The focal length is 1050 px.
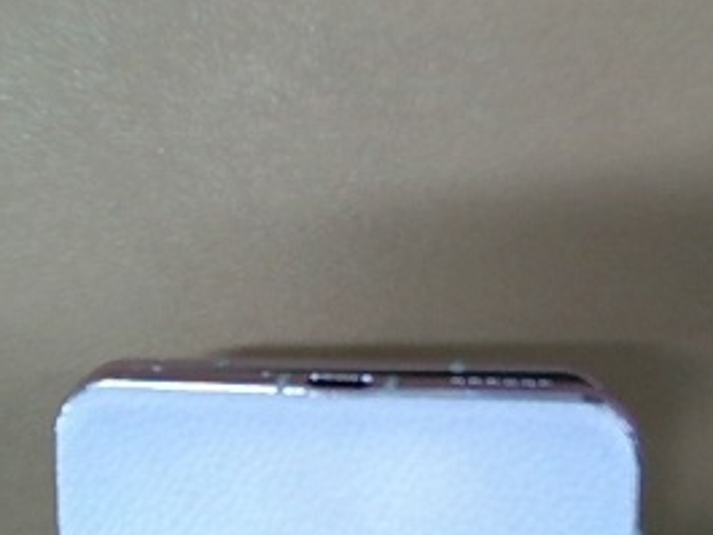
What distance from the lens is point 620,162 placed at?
15.8 centimetres

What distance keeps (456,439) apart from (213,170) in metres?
0.064

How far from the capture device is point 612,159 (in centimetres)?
15.9

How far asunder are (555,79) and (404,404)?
0.059 metres

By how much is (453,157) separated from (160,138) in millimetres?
48

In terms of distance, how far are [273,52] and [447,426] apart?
0.069 m

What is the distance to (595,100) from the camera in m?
0.158

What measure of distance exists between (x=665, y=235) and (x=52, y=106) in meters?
0.101

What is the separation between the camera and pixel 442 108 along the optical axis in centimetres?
16.2

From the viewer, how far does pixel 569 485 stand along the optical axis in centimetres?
12.9

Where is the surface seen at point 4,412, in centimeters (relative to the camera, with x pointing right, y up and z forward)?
(-5.9, -2.4, 18.0)

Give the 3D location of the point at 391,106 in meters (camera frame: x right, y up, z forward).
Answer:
(0.006, 0.025, 0.164)

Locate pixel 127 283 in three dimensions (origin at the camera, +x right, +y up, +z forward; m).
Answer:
(-0.037, -0.003, 0.174)

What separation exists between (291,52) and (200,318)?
1.79 inches

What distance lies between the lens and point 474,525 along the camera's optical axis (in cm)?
13.1

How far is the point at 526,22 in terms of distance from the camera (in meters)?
0.159

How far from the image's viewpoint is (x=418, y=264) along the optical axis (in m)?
0.165

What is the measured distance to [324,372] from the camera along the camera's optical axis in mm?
140
